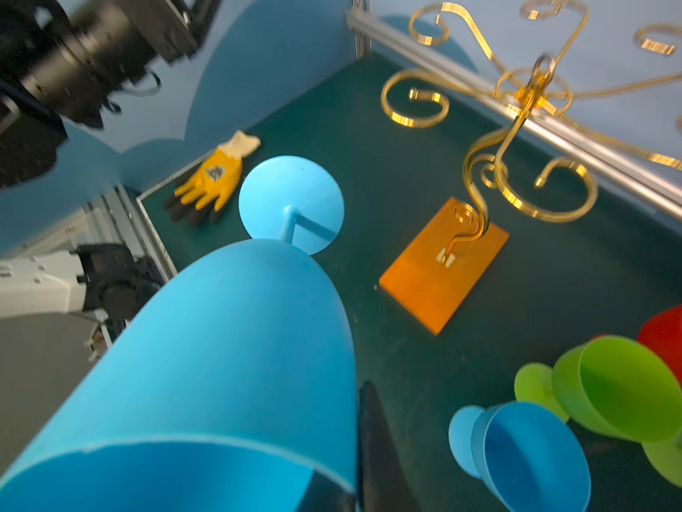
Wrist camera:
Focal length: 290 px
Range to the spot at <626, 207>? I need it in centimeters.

Roughly 51.3 cm.

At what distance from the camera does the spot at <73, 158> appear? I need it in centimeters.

Roughly 59.9 cm.

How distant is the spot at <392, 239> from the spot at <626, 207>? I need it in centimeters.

Roughly 43.6 cm.

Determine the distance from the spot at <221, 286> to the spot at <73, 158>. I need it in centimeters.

Roughly 76.2 cm.

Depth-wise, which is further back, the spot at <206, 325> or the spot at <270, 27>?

The spot at <270, 27>.

